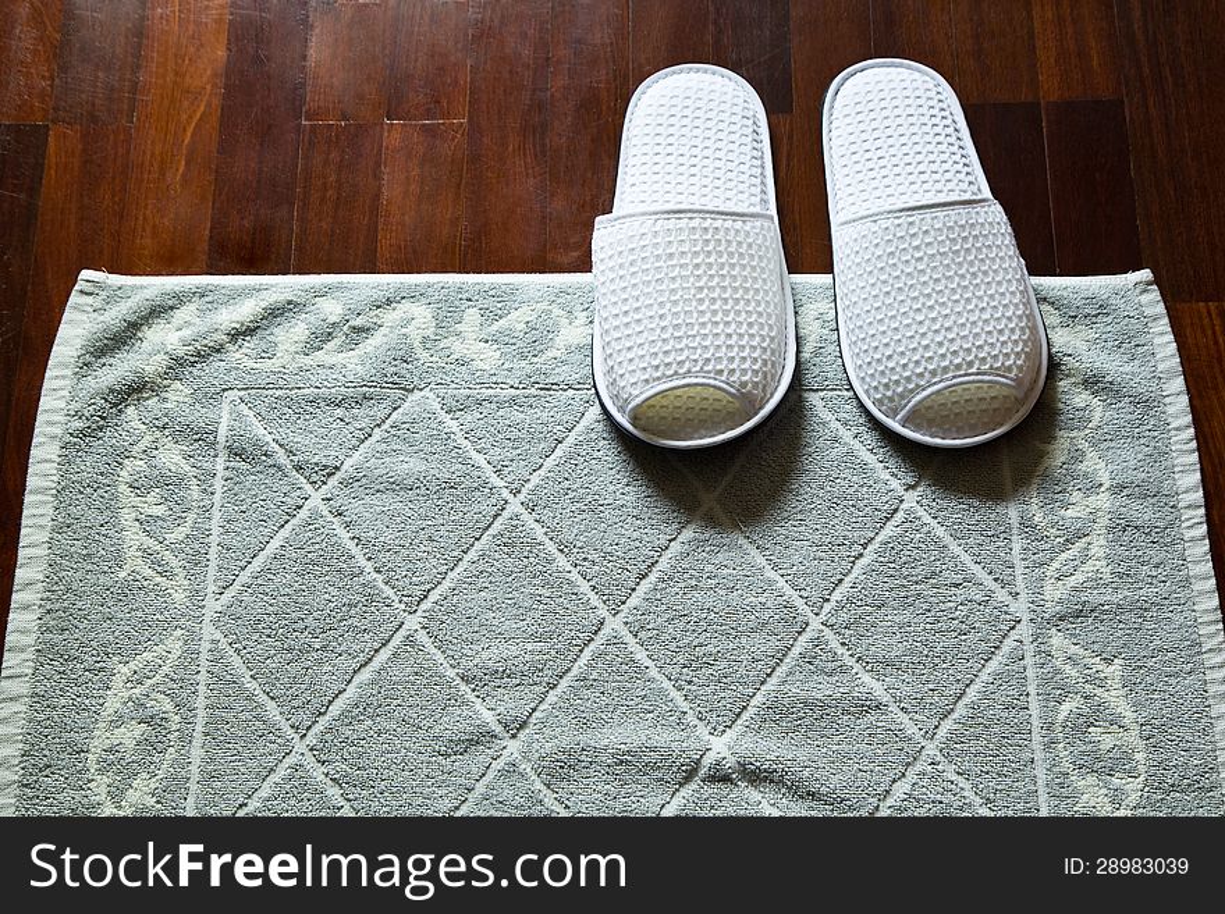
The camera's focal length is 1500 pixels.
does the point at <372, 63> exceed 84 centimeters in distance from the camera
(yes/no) yes
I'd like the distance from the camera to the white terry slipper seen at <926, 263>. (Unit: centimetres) I'd say 94 centimeters.
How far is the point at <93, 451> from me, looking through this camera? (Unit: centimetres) About 97 centimeters from the camera.
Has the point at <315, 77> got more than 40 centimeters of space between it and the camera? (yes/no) yes
